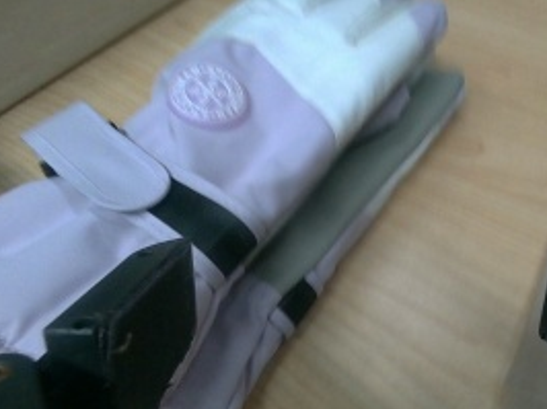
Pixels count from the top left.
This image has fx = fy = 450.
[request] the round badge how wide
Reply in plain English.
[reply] Close to 1.1in.
